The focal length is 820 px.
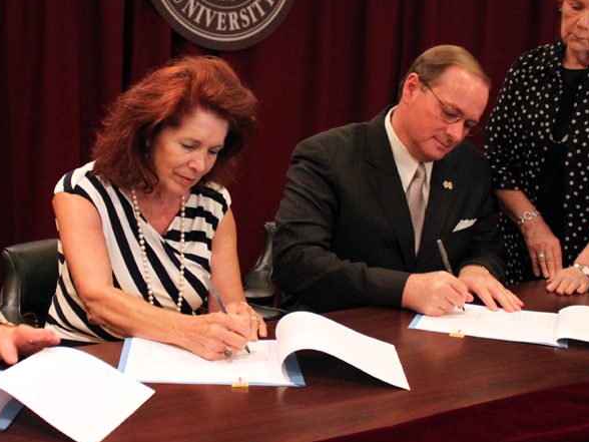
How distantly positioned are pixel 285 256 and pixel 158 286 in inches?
17.0

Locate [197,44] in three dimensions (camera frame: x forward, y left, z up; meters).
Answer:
(3.97, 0.47, 0.86)

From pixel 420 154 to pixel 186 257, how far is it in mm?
757

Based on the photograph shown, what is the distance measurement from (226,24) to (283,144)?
28.2 inches

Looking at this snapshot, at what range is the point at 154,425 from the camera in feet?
4.31

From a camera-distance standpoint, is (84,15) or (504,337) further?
(84,15)

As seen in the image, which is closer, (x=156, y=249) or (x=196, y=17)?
(x=156, y=249)

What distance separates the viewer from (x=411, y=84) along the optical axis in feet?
7.58

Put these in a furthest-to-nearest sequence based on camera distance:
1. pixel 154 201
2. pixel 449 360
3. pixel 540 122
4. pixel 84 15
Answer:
pixel 84 15 → pixel 540 122 → pixel 154 201 → pixel 449 360

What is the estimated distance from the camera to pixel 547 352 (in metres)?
1.82

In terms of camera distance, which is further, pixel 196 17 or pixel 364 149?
pixel 196 17

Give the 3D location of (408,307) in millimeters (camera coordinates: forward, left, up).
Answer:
(2098, -282, -216)

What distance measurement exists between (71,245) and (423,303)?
0.86 metres

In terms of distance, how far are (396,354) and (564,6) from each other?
141cm

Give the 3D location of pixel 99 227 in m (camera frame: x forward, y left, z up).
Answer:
(1.96, 0.47, -0.01)

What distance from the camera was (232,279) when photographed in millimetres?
2138

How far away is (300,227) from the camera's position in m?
2.33

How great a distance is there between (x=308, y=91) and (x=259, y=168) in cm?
51

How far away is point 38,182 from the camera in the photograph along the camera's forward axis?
12.0 feet

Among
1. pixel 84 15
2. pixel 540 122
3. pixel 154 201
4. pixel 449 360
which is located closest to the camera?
pixel 449 360

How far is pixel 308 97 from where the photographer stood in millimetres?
4437

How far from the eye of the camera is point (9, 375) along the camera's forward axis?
4.38 feet

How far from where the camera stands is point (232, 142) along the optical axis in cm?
211
